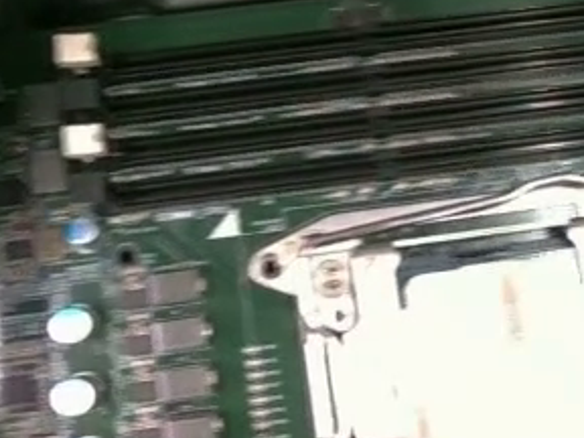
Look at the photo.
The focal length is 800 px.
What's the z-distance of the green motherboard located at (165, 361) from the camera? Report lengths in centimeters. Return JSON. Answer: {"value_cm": 17.6}
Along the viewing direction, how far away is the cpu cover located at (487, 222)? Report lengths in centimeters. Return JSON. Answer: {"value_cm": 18.2}
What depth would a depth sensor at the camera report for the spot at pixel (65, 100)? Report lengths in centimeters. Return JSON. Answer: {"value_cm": 16.8}
